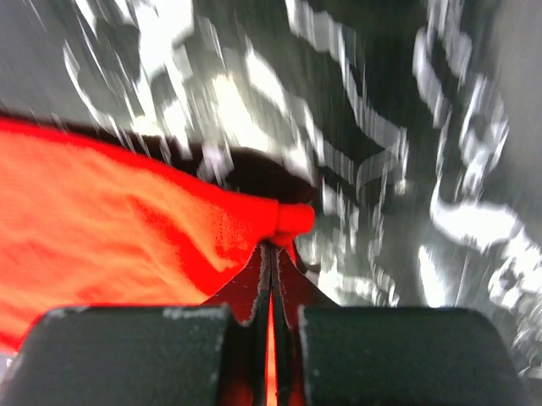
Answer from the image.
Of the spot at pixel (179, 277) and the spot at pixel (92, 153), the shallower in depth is the spot at pixel (92, 153).
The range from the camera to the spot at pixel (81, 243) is 17.0 cm.
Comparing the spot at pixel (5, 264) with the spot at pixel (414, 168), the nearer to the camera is the spot at pixel (414, 168).
